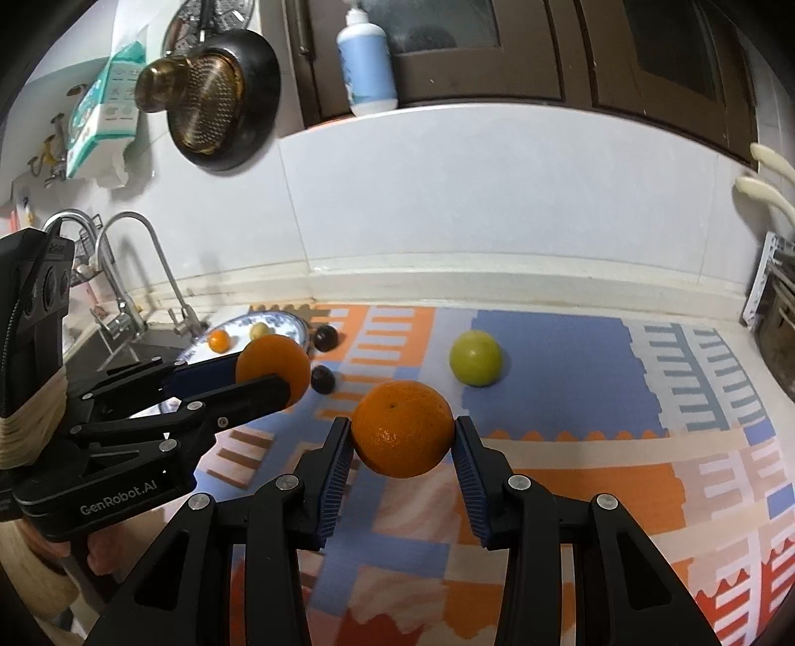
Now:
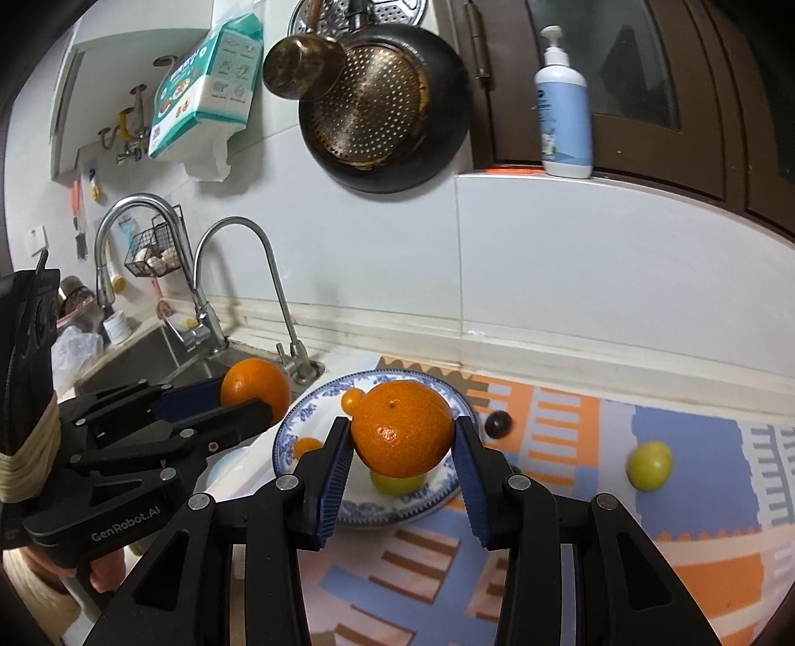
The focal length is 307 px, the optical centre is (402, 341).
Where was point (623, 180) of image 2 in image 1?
[434, 104]
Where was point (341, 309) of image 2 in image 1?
[221, 274]
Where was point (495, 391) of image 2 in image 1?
[335, 314]
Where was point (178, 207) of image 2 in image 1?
[97, 217]
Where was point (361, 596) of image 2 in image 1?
[201, 487]
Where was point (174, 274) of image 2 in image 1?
[100, 277]
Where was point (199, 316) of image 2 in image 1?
[120, 306]
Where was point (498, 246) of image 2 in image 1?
[318, 188]
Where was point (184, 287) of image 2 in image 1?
[108, 286]
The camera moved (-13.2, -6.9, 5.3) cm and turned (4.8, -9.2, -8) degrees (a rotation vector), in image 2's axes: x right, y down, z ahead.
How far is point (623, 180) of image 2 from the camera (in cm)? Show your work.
In image 1: (434, 104)
Lens distortion: too large to triangulate
Depth by eye ≈ 25.6 cm
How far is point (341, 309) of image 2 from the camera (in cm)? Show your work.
In image 1: (221, 274)
Lens distortion: too large to triangulate
Depth by eye ≈ 48.1 cm
